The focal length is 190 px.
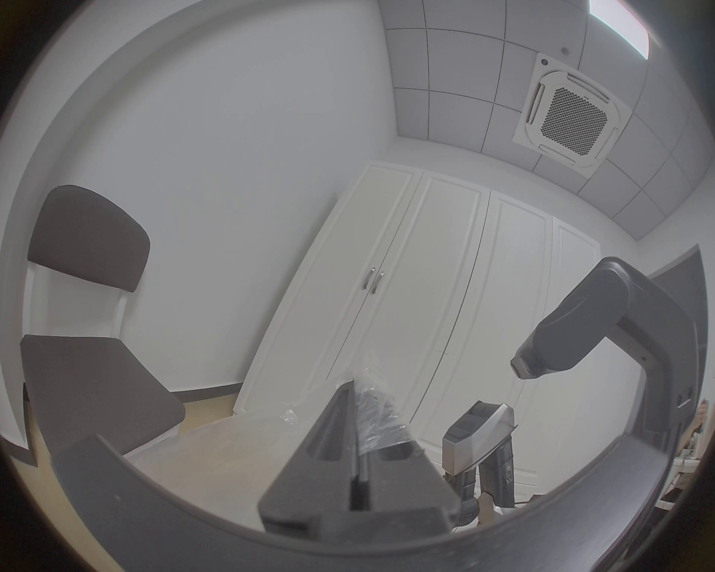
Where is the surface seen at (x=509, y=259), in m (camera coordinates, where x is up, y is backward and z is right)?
(0.124, -0.745, 0.704)

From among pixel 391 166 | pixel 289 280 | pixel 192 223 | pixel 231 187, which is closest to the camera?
pixel 192 223

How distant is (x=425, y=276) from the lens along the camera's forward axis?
0.820 metres

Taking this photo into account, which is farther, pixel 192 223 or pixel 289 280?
pixel 289 280

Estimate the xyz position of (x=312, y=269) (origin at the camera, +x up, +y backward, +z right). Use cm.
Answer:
(8.6, -96.3, -22.6)

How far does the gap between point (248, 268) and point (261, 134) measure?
2.136ft

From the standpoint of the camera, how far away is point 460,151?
159.7cm

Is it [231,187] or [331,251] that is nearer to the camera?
[231,187]

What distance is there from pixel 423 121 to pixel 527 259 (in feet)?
5.749

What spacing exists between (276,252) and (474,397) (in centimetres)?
122.6

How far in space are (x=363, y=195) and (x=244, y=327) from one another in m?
1.041

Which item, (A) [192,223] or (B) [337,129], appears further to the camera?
(B) [337,129]

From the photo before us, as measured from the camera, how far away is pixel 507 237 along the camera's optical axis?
773mm

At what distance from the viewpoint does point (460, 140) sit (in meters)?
1.523

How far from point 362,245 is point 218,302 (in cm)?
77.3

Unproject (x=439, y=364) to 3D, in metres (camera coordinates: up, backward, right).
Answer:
(-0.316, -0.704, 0.328)

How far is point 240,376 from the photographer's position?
111.7 cm

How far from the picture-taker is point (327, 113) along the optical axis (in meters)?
0.902

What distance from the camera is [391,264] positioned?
2.863 ft

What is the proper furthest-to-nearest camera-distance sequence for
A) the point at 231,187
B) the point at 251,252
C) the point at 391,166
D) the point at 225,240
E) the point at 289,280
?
the point at 289,280 → the point at 391,166 → the point at 251,252 → the point at 225,240 → the point at 231,187

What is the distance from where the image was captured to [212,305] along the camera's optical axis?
31.06 inches

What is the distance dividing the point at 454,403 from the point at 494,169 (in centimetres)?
204.5

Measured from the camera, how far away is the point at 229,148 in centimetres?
56.9
